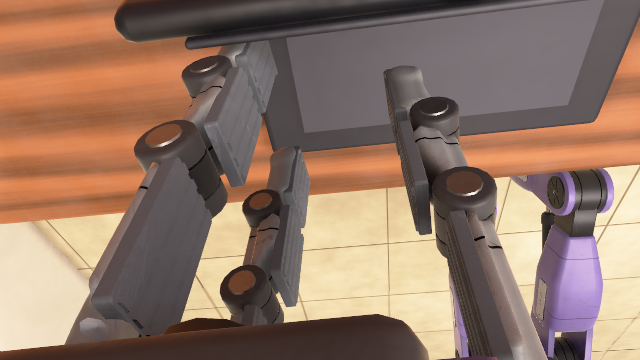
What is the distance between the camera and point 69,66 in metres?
0.313

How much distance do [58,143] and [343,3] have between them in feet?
1.100

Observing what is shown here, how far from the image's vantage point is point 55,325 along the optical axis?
66.33 inches

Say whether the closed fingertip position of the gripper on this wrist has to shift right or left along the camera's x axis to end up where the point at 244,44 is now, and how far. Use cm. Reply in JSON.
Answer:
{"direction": "left", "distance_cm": 2.9}

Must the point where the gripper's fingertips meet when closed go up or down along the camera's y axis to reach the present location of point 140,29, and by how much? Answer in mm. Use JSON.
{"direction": "up", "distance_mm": 26}

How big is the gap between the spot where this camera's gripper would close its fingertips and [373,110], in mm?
178

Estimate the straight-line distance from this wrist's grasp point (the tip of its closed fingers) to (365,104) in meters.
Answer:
0.174

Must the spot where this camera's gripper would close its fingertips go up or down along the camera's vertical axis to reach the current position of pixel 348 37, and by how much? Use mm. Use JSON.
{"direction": "up", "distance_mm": 76}

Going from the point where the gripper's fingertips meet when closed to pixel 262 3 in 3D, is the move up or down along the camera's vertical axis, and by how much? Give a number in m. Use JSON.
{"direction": "up", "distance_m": 0.032}

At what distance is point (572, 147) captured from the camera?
0.375 metres

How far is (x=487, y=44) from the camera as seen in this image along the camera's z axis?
0.941ft

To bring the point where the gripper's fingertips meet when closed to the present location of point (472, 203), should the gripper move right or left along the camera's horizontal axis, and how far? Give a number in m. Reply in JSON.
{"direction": "right", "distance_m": 0.028}

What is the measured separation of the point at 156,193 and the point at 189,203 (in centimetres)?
1.0

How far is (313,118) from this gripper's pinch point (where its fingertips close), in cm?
17.9

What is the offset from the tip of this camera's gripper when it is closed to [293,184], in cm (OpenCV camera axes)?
(-1.6, 1.9, 1.0)

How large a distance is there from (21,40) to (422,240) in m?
1.589

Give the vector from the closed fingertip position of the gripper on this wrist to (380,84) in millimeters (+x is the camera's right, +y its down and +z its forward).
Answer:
(37, -51, 155)

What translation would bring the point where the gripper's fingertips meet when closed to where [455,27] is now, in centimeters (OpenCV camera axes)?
(8.1, -8.1, 12.5)

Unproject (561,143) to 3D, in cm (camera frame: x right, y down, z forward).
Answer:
(20.8, -3.1, 37.2)

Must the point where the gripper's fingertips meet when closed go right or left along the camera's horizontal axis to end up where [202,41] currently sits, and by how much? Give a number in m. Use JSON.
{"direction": "left", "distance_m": 0.041}
